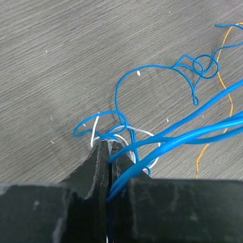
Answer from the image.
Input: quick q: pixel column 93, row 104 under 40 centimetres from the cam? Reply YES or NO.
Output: YES
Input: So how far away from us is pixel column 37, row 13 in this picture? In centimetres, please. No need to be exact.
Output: 20 centimetres
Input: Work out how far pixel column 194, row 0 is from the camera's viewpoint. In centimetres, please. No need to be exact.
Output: 26 centimetres
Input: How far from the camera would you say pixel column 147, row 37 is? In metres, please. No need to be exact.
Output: 0.24 metres
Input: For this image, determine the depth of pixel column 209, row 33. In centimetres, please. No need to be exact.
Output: 27 centimetres
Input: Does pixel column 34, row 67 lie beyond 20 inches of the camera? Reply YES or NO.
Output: NO
